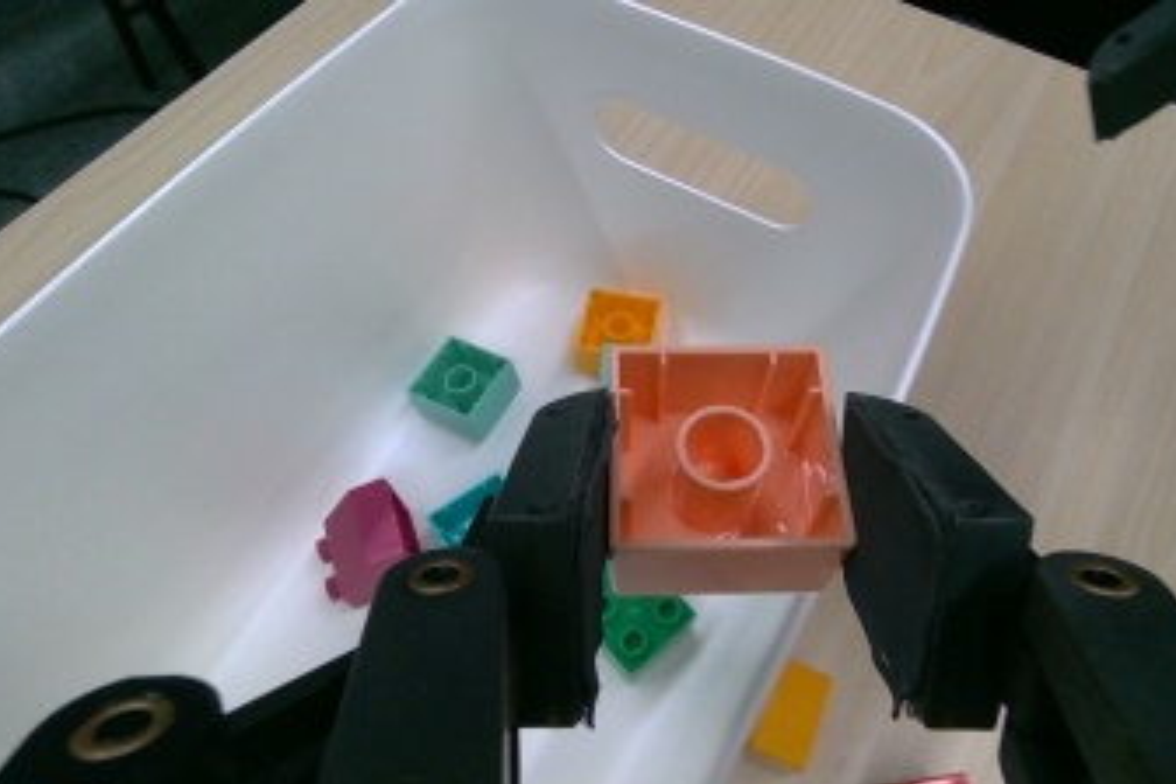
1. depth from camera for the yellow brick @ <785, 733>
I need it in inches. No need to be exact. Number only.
10
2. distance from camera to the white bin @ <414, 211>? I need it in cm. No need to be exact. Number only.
27
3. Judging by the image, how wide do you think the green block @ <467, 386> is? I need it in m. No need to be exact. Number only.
0.04
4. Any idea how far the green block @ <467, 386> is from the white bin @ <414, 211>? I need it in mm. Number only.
75
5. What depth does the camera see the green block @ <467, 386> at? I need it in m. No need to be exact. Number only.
0.32
